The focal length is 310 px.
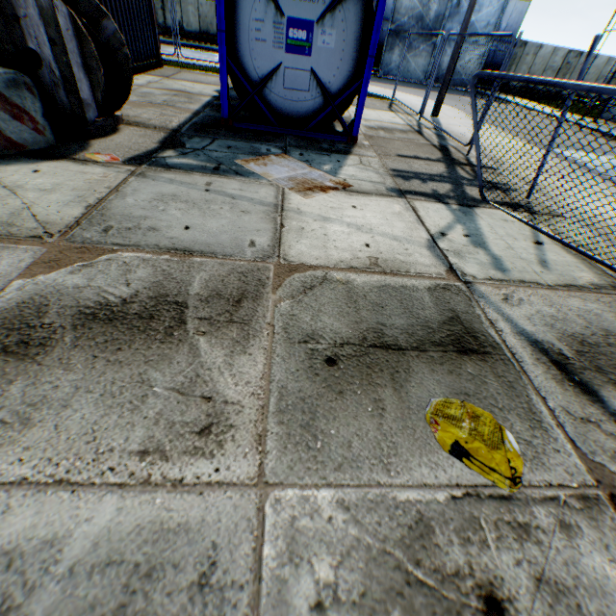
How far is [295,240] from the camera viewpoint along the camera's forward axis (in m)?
3.34

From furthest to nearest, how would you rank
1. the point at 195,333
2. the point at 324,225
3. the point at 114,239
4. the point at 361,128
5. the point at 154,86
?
the point at 154,86
the point at 361,128
the point at 324,225
the point at 114,239
the point at 195,333

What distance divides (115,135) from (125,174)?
1.80 meters

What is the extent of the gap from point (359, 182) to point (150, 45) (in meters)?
10.8

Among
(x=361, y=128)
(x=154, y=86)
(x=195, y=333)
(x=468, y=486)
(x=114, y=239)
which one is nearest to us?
(x=468, y=486)

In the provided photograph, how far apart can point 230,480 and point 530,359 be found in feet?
7.77

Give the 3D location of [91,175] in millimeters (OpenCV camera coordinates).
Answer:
(-2720, -1666, 3877)

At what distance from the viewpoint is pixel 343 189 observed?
4660mm

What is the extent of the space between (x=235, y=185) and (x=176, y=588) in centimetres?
415

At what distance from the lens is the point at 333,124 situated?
8.02 metres

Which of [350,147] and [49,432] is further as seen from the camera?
[350,147]

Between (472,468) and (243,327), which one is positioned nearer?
(472,468)

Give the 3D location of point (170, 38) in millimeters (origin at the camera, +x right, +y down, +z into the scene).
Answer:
(-10193, -19994, 22891)

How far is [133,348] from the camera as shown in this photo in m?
2.02

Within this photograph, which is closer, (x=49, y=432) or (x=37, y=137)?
(x=49, y=432)

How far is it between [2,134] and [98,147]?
105 cm

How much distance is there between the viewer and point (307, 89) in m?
6.23

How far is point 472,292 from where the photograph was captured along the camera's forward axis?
9.95ft

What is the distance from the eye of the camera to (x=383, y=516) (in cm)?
149

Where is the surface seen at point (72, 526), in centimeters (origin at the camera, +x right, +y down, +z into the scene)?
(-100, 93, 131)

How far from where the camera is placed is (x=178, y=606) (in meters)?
1.17

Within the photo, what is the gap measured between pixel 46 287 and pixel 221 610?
7.88 ft

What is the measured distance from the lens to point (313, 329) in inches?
93.0
